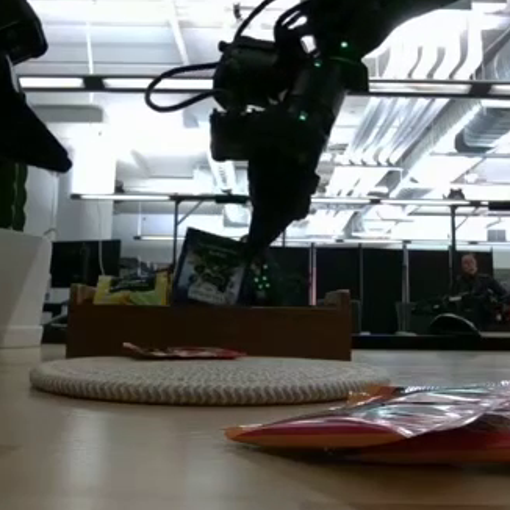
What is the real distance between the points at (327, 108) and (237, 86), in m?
0.101
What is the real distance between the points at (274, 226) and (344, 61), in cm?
17.8
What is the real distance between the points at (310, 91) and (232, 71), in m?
0.089
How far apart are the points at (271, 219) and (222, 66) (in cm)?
17.5
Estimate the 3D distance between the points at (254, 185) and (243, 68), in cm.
13.3
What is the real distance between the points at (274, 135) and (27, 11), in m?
0.207
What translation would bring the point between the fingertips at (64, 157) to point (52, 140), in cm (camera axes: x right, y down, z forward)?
-0.4, -0.9, -1.4
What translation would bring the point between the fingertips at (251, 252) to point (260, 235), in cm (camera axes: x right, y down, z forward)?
0.9, -1.6, -0.6
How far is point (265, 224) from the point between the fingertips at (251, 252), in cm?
3.0
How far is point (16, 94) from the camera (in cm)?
36.5
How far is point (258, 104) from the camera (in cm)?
53.0
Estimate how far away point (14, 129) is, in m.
0.365
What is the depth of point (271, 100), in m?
0.536
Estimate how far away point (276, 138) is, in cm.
40.4
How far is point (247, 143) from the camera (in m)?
0.430
